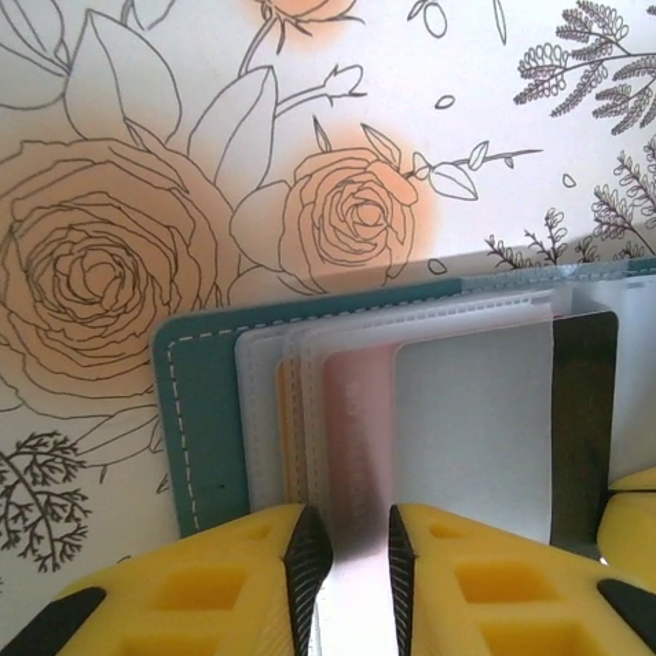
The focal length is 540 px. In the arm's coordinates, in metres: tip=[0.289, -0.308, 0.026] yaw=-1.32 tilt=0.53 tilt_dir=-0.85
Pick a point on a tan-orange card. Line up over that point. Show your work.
Tan-orange card: pixel (292, 440)
Where the gripper would land: (344, 520)
Gap right in the image ~ -0.008 m
Gap up in the image ~ 0.017 m
Image right, in the arm's axes = (cos(yaw), sin(yaw)) = (cos(-1.32), sin(-1.32)) = (0.248, -0.969)
Image up, in the arm's axes = (-sin(yaw), cos(yaw)) = (0.969, 0.248)
Move = gap right * image right + gap up * image up = -0.008 * (0.248, -0.969) + 0.017 * (0.969, 0.248) = (0.014, 0.012) m
New position = tip + move = (0.289, -0.308) + (0.014, 0.012) = (0.303, -0.296) m
Length of the move = sqrt(0.014**2 + 0.012**2) = 0.018 m
Already lined up (within 0.02 m)? 0.018 < 0.02, so yes
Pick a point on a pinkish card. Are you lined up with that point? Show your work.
Pinkish card: pixel (356, 427)
Where the gripper would land: (344, 520)
Gap right in the image ~ 0.003 m
Gap up in the image ~ 0.018 m
Image right, in the arm's axes = (cos(yaw), sin(yaw)) = (cos(-1.32), sin(-1.32)) = (0.248, -0.969)
Image up, in the arm's axes = (-sin(yaw), cos(yaw)) = (0.969, 0.248)
Move = gap right * image right + gap up * image up = 0.003 * (0.248, -0.969) + 0.018 * (0.969, 0.248) = (0.018, 0.002) m
New position = tip + move = (0.289, -0.308) + (0.018, 0.002) = (0.307, -0.306) m
Length of the move = sqrt(0.018**2 + 0.002**2) = 0.018 m
Lined up (within 0.02 m)? 0.018 < 0.02, so yes
